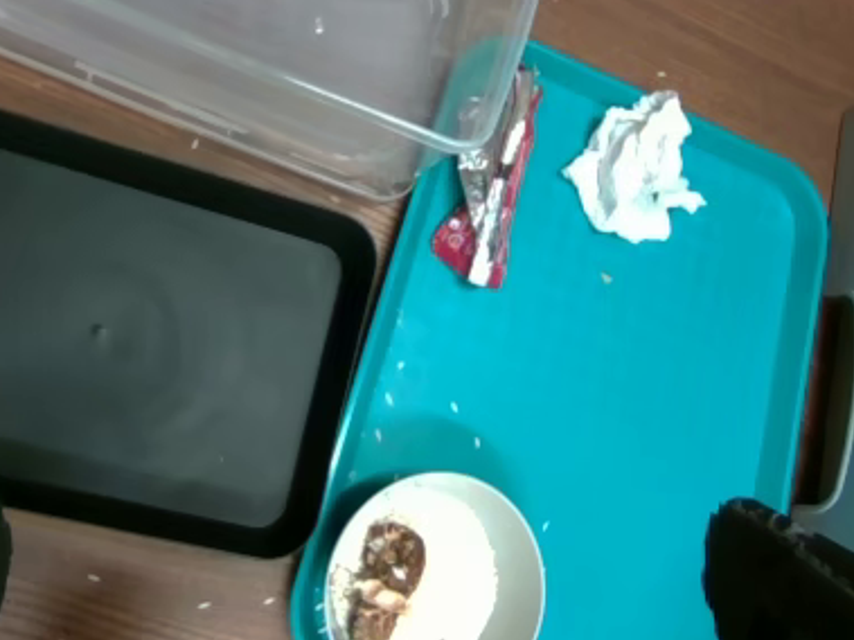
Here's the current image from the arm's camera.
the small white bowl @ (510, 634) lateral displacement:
8 centimeters to the right
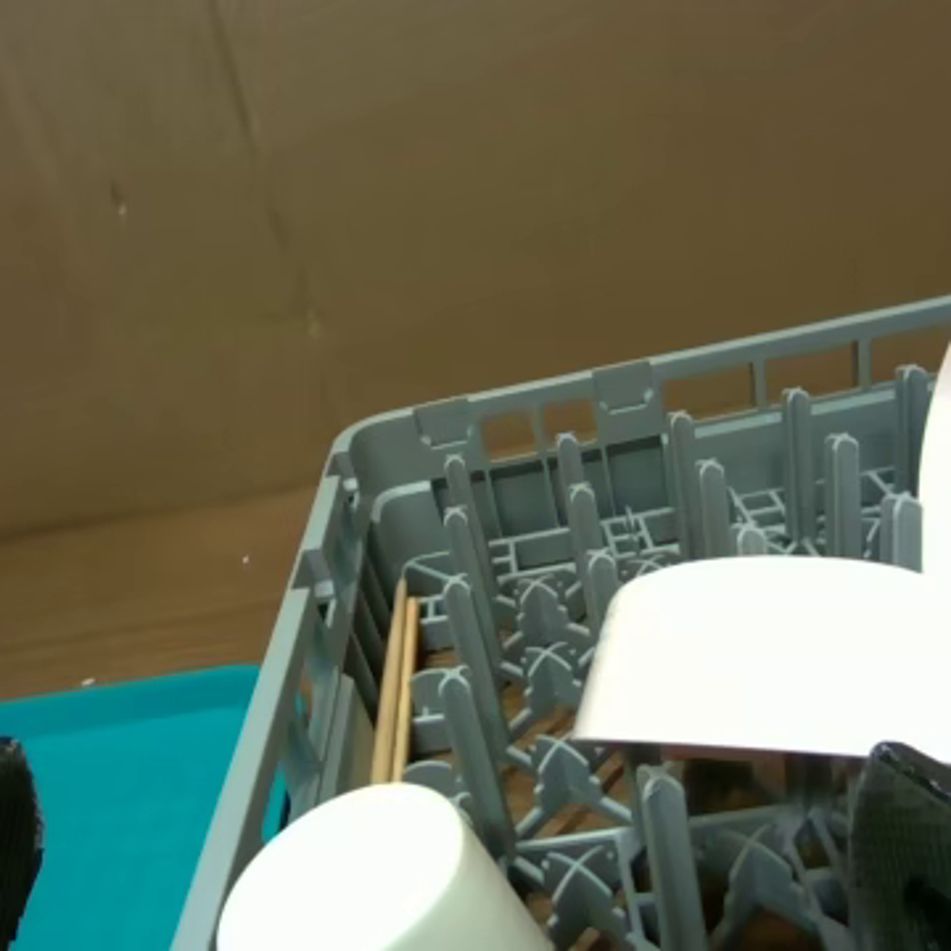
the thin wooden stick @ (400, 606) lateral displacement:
2 centimeters to the left
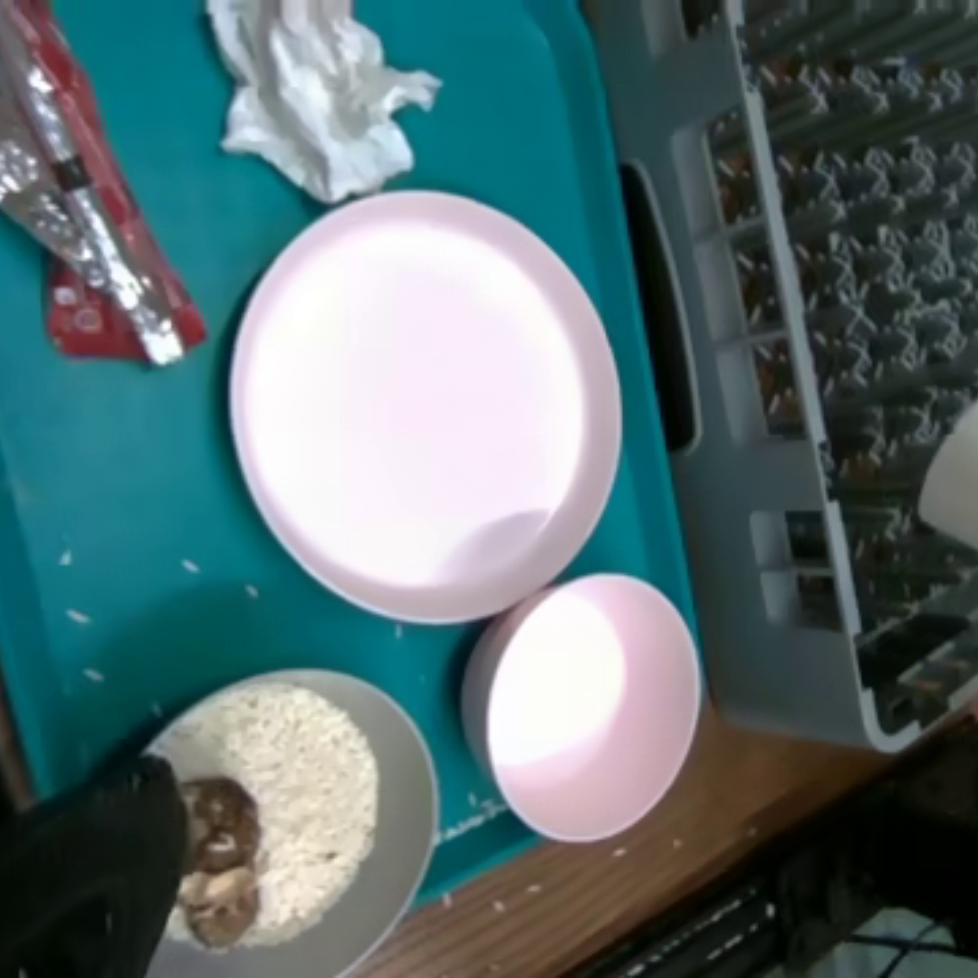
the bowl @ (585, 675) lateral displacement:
1 centimeter to the left
